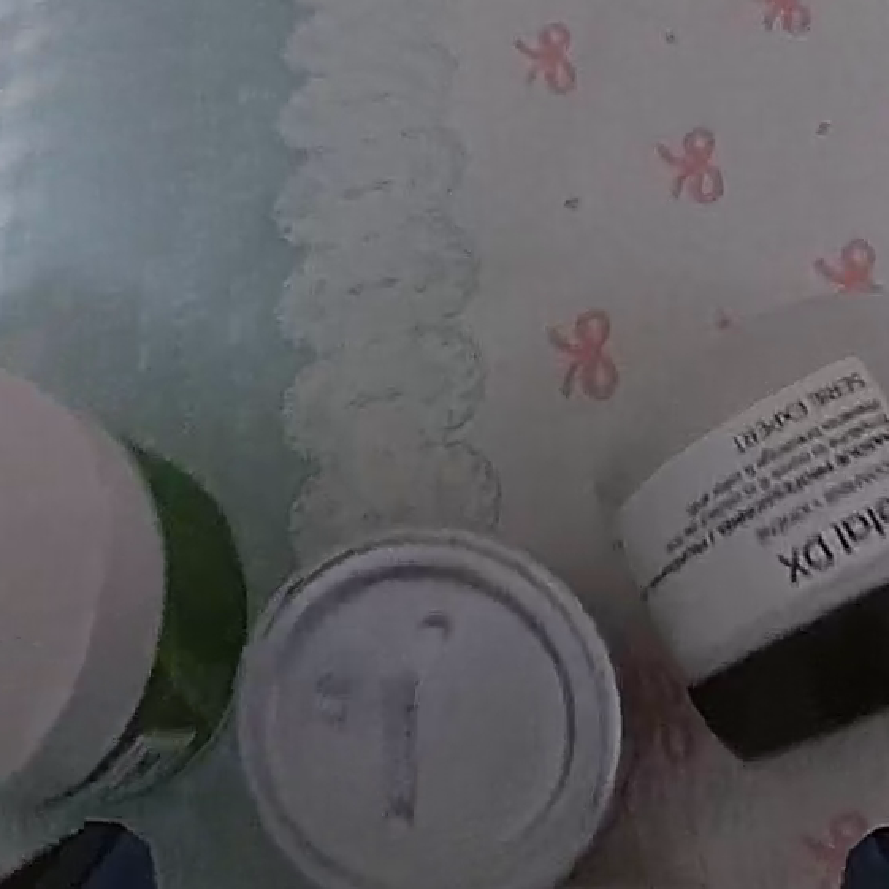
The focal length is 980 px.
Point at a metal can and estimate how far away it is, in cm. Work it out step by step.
Location: (431, 702)
Edges: (248, 778), (613, 671)
Size in the image = √((613 − 248)² + (778 − 671)²) = 380 px
Actual size ≈ 5.1 cm
Distance from the camera = focal length × actual size ÷ size in the image = 980 × 5.1 ÷ 380 = 13.2 cm
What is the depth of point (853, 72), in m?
0.156
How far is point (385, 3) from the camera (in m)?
0.179
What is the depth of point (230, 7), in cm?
18.8
